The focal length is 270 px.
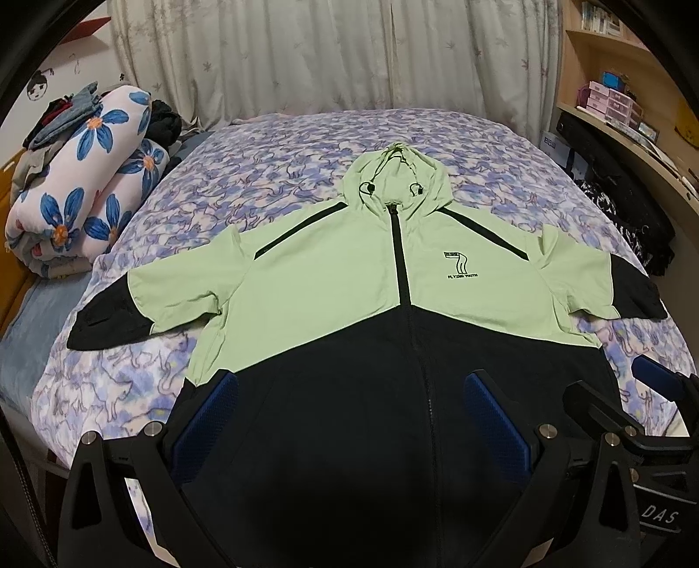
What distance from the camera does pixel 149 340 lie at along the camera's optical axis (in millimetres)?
338

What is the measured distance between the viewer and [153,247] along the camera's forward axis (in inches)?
19.50

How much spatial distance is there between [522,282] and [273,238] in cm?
43.0

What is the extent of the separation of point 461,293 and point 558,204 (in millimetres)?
497

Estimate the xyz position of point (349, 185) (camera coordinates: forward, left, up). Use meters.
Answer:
(0.531, -0.003, 0.233)

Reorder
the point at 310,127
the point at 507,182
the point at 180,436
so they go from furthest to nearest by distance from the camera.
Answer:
the point at 310,127 → the point at 507,182 → the point at 180,436

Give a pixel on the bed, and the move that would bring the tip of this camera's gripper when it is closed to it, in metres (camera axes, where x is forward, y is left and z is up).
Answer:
(306,148), offset (0.606, 0.129, 0.489)

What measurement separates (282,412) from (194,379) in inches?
4.91

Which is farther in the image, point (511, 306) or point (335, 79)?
point (335, 79)

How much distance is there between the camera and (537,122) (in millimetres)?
897

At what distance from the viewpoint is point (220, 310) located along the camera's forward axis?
1.152ft

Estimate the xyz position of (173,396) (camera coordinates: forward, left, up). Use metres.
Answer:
(0.277, 0.226, -0.130)

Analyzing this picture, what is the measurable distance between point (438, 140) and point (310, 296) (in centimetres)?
73.1

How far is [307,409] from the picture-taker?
25.8 cm

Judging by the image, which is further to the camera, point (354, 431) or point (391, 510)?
point (354, 431)

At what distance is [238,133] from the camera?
945 mm

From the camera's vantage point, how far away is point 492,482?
0.18 m

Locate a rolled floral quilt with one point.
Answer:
(83, 192)

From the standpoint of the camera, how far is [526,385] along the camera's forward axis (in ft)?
0.80
